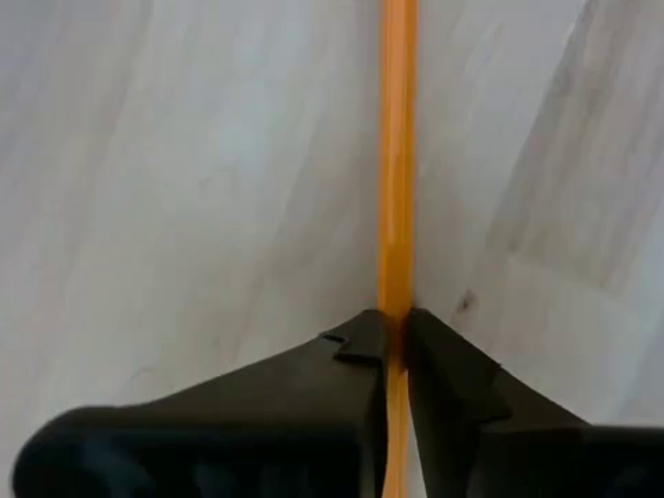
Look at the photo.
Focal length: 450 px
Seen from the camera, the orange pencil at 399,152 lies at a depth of 0.095 metres.
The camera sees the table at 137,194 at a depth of 0.104 metres.
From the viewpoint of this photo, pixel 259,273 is 0.104 metres away.
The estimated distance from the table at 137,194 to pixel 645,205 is 0.114 metres.
